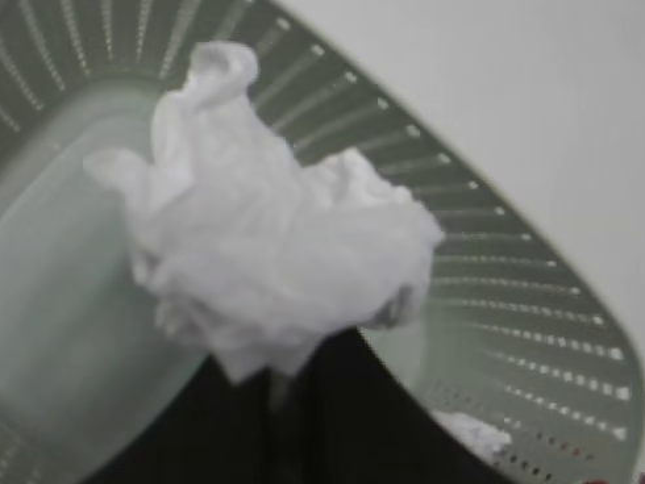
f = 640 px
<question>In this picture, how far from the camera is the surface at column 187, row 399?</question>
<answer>It's 3.3 inches away.</answer>
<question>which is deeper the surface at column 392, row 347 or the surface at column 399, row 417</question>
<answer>I'd go with the surface at column 392, row 347.</answer>
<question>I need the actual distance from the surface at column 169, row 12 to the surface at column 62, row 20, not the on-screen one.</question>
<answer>I get 1.1 inches.</answer>
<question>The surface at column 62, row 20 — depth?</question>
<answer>Looks like 6.7 inches.</answer>
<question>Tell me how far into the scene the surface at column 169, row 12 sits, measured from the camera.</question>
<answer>7.1 inches.</answer>
